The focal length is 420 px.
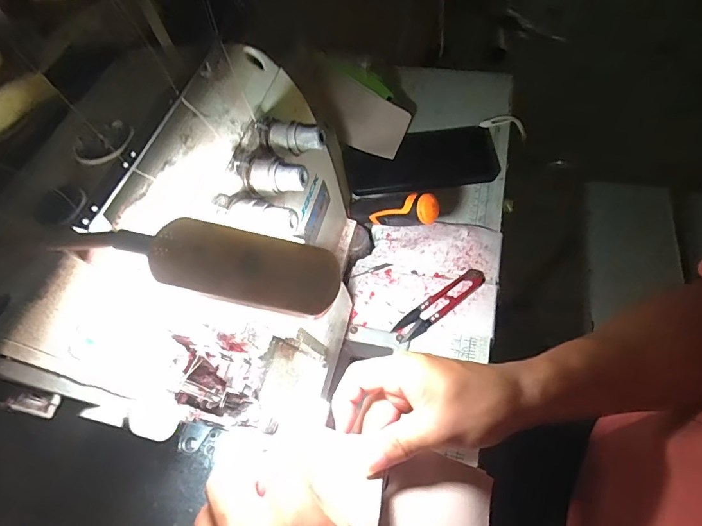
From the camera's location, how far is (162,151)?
22.9cm

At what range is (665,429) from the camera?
0.928 feet

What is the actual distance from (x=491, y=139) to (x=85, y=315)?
0.458 m

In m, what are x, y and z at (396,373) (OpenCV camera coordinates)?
(0.028, 0.066, 0.252)

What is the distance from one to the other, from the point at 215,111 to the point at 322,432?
198 mm

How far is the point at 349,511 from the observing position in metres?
0.237

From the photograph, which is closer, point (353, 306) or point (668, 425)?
point (668, 425)

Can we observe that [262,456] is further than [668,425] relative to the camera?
No

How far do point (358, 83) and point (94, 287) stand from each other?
0.385 meters

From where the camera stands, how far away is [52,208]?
22.6 cm

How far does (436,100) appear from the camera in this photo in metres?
0.602

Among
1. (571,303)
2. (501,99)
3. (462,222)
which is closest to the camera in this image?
(462,222)

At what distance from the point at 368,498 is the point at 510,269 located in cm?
95.8

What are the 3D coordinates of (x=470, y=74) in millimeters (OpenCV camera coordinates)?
(166, -260, 566)

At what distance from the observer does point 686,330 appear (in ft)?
0.914

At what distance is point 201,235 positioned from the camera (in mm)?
182

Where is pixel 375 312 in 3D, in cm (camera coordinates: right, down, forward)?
(2.5, 4.7, 40.5)

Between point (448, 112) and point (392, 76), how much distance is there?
9.9cm

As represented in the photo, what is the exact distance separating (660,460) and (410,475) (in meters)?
0.181

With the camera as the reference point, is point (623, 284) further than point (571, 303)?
No

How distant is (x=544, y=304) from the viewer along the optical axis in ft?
3.647

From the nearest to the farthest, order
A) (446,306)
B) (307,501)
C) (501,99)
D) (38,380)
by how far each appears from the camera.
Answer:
(38,380) → (307,501) → (446,306) → (501,99)

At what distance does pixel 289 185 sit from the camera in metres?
0.254
